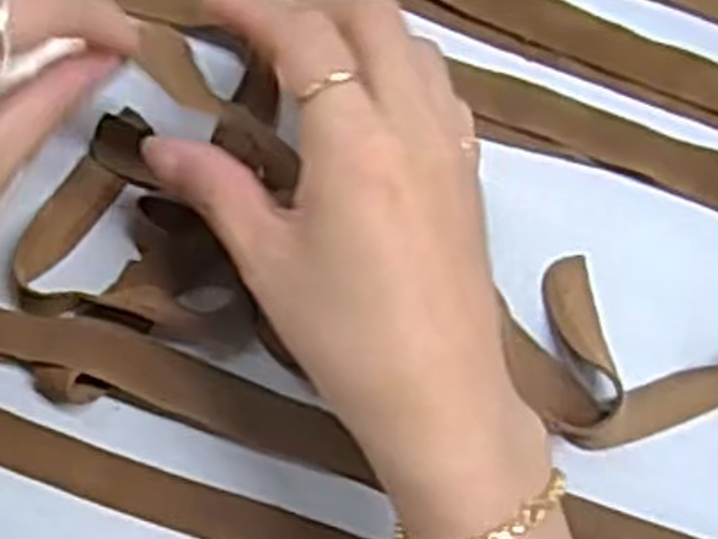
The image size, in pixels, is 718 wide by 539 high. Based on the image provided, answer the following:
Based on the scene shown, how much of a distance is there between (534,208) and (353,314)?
0.135 meters

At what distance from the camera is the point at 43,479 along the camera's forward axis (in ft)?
1.233

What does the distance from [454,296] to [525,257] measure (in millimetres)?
111

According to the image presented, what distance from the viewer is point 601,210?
16.76 inches

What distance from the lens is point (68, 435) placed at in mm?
381

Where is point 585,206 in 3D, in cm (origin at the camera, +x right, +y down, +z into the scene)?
(8.0, -2.2, 42.5)

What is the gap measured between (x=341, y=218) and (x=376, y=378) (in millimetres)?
44

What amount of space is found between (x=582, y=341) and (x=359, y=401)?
132 millimetres

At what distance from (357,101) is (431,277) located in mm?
52

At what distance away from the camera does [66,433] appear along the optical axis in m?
0.380

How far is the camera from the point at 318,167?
0.315 m

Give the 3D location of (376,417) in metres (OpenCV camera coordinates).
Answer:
(0.004, 0.040, 0.313)

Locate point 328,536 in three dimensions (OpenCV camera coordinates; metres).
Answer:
(-0.011, 0.093, 0.397)

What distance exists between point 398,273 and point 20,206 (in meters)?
0.145

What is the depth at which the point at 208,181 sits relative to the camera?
0.339 m

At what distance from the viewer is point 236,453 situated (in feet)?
1.302

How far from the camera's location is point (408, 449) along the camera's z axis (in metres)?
0.312

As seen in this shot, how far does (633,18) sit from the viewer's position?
16.96 inches
